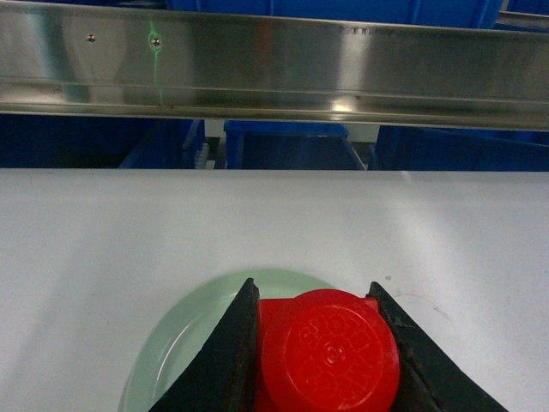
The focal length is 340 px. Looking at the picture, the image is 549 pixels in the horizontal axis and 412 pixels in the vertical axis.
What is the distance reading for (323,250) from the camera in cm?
34.7

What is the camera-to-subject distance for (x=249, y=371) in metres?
0.076

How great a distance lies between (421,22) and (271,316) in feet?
1.113

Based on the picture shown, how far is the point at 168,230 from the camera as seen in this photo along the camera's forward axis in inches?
13.86

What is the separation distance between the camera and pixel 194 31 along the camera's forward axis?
0.990 feet

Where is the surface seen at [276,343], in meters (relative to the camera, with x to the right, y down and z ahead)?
(-0.001, 0.027, 0.072)

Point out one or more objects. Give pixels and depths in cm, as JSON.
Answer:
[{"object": "red block", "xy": [329, 353], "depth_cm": 6.9}, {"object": "pale green plate", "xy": [175, 353], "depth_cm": 25.4}]

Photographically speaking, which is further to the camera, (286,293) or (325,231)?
(325,231)

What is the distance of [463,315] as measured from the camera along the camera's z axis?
30.1 centimetres

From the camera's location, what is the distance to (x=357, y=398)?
64 mm

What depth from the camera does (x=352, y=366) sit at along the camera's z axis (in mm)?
68

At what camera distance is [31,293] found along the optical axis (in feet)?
0.950

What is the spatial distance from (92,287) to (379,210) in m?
0.303

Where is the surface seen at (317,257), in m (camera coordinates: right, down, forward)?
(0.038, 0.043, 0.339)

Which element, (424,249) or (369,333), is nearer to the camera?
(369,333)

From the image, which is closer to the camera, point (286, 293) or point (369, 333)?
point (369, 333)

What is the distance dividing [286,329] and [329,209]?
325 mm

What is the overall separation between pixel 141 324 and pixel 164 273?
0.170 feet
